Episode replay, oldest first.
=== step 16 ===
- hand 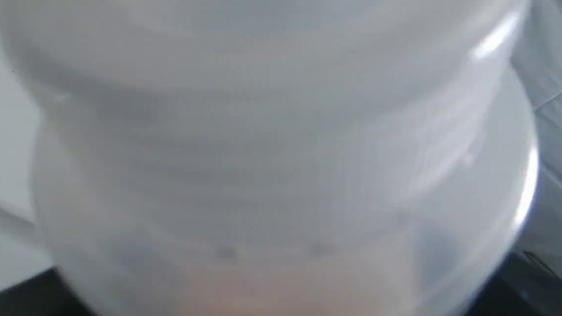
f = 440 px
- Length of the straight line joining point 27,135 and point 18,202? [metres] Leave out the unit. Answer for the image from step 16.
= 0.062
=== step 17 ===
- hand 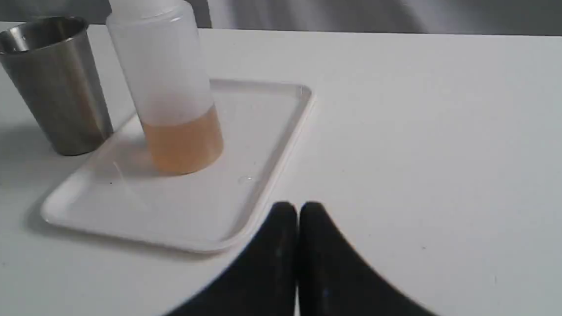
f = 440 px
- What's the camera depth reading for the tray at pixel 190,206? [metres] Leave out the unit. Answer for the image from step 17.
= 0.384
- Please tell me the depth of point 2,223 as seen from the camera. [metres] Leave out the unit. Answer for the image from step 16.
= 0.307
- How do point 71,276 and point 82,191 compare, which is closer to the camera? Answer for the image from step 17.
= point 71,276
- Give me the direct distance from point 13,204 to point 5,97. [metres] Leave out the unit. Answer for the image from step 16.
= 0.097
